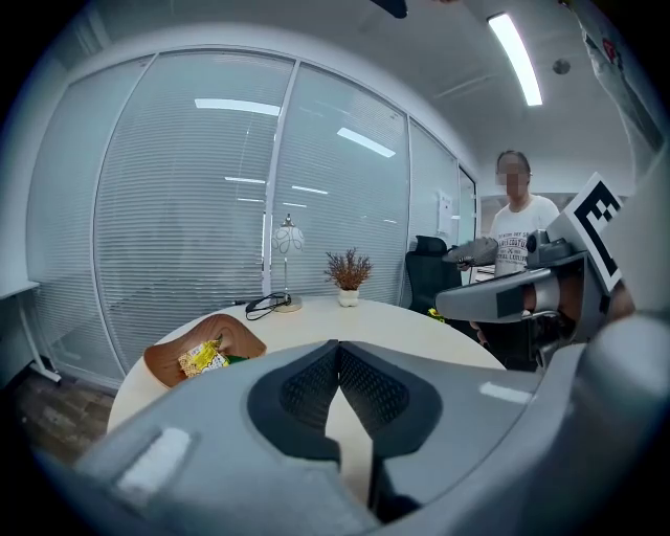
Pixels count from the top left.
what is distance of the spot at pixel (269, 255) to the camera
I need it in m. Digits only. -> 0.794
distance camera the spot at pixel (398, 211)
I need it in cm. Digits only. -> 120.5
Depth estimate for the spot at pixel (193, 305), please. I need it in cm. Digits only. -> 63.9
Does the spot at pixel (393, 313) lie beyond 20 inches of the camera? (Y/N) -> Y
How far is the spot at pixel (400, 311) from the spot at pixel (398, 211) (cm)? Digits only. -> 85.8
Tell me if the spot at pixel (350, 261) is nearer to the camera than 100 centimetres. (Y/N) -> Y
